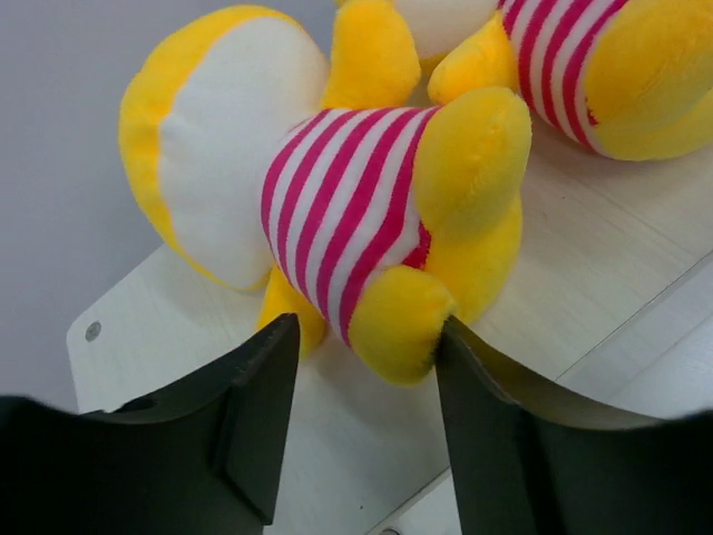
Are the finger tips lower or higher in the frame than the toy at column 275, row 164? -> lower
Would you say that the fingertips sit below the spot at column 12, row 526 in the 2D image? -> no
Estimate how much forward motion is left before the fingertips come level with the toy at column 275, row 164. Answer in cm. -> 3.9
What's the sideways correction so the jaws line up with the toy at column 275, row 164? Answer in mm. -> left 30
